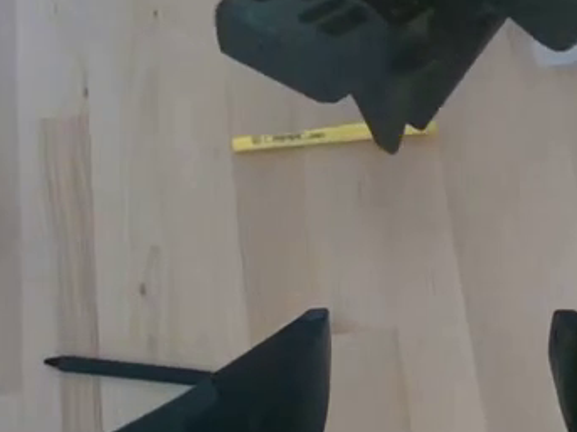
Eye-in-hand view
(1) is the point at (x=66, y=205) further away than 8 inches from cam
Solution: Yes
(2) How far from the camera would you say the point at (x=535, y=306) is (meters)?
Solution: 0.334 meters.
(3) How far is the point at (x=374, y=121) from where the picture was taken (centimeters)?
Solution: It's about 26.3 centimeters away.
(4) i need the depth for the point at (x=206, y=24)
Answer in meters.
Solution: Approximately 0.412 meters.
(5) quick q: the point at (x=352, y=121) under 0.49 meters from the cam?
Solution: Yes
